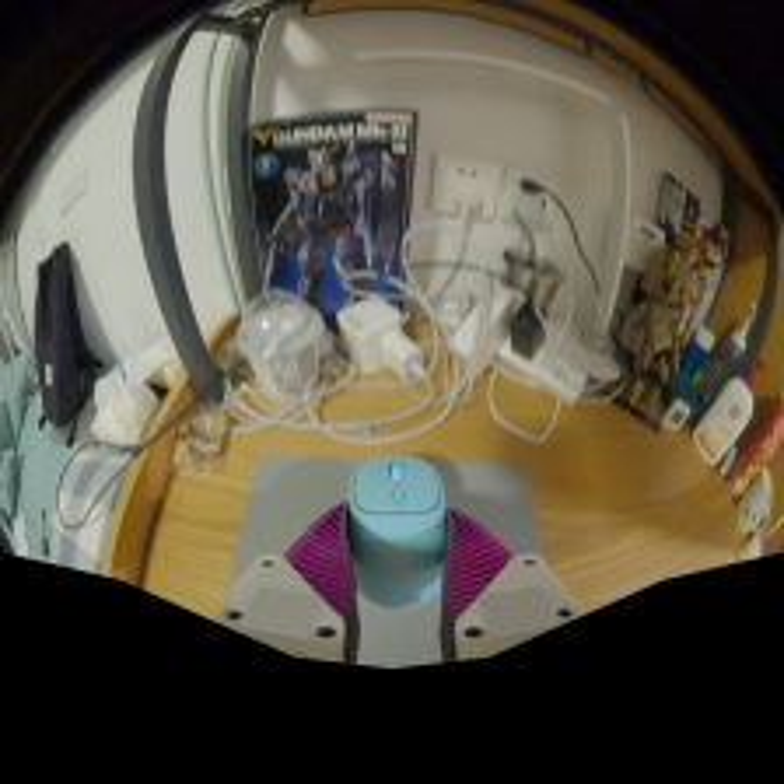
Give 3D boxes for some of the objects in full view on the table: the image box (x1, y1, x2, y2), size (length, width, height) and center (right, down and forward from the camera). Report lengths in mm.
crumpled plastic wrapper: [172, 406, 228, 476]; [78, 60, 20]; [-204, 53, 279] mm

